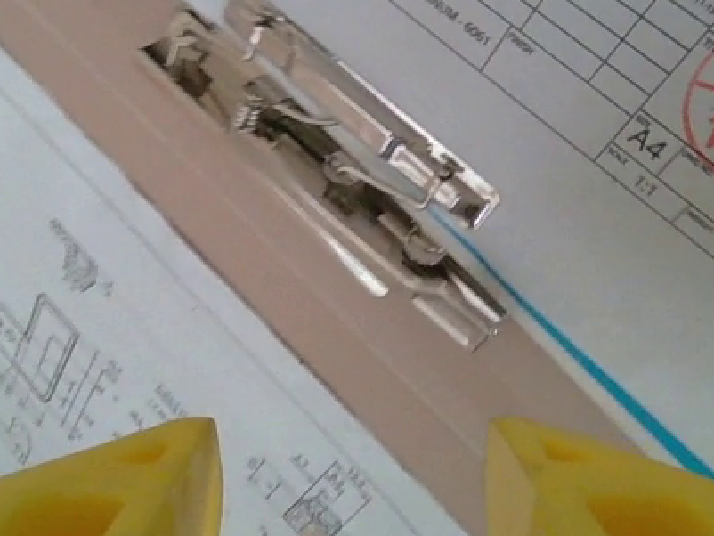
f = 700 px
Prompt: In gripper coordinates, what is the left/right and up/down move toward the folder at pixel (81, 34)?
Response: 7.5 centimeters left; 2.7 centimeters up

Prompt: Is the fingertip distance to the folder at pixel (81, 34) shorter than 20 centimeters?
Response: yes

